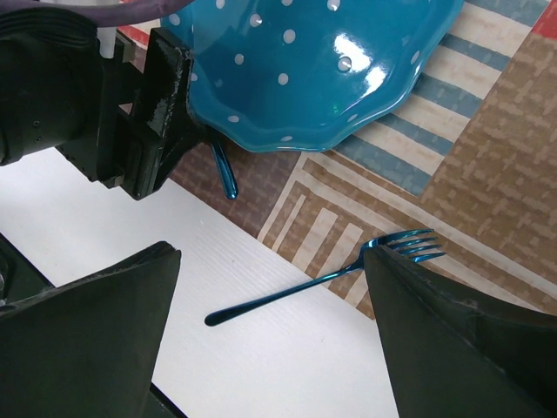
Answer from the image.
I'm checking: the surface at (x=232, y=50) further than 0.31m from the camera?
No
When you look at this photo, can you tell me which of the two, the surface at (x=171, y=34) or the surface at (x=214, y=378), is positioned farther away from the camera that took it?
The surface at (x=214, y=378)
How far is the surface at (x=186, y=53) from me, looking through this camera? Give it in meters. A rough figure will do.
Roughly 0.16m
